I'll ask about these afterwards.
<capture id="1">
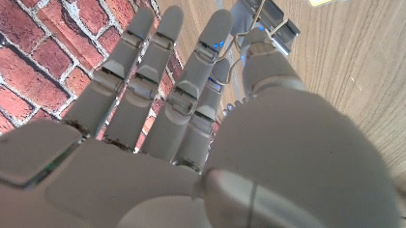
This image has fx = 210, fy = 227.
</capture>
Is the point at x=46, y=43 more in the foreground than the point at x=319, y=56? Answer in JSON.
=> {"answer": false}
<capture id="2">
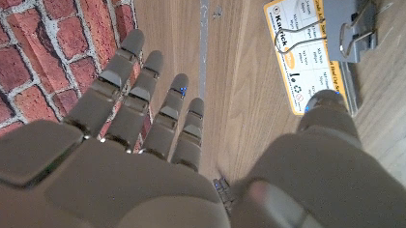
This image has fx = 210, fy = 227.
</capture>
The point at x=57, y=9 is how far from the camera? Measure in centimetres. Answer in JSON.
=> {"answer_cm": 37.9}
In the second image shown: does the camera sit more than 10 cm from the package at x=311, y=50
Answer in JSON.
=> {"answer": true}
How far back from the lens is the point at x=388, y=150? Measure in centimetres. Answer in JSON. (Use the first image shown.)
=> {"answer_cm": 40.7}
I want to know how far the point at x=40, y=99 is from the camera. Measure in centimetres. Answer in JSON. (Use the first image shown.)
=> {"answer_cm": 45.2}
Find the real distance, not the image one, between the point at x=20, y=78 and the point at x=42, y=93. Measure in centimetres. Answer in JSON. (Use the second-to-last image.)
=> {"answer_cm": 5.8}
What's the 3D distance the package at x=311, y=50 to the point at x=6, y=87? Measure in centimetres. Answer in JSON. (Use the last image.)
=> {"answer_cm": 52.3}
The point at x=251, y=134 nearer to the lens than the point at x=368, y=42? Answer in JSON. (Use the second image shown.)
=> {"answer": false}
